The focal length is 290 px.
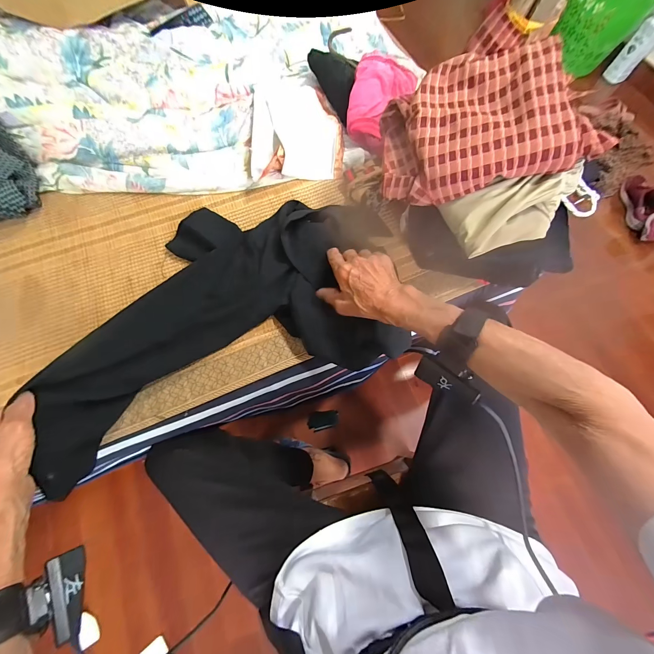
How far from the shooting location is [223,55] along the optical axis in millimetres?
584

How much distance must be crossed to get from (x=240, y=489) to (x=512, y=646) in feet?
1.23

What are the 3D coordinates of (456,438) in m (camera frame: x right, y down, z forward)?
(0.194, 0.167, 0.429)

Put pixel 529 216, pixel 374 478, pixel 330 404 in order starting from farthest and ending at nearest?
1. pixel 330 404
2. pixel 374 478
3. pixel 529 216

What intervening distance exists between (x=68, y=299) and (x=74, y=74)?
45.1 centimetres

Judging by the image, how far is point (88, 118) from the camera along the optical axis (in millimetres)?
531

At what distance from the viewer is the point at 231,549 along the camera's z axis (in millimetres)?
410

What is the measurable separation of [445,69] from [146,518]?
1.08m

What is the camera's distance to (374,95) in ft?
1.61

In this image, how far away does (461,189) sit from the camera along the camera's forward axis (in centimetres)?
35.2

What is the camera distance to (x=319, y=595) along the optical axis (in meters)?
0.33

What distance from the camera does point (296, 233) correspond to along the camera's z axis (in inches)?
17.73

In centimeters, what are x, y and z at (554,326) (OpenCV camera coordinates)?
(89.3, -0.1, 112.7)

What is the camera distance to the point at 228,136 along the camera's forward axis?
0.55m

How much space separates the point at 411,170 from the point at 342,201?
0.18m

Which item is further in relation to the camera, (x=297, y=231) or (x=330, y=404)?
(x=330, y=404)

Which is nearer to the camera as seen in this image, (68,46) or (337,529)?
(337,529)

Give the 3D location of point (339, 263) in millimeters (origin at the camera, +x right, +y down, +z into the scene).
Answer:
(16, -84, 379)

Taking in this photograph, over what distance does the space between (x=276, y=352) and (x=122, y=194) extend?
1.444ft

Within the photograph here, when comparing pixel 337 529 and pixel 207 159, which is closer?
pixel 337 529

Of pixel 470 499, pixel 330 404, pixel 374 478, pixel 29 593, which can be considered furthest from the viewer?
pixel 330 404

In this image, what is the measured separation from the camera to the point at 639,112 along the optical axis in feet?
4.19

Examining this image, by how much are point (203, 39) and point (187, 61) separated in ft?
0.20
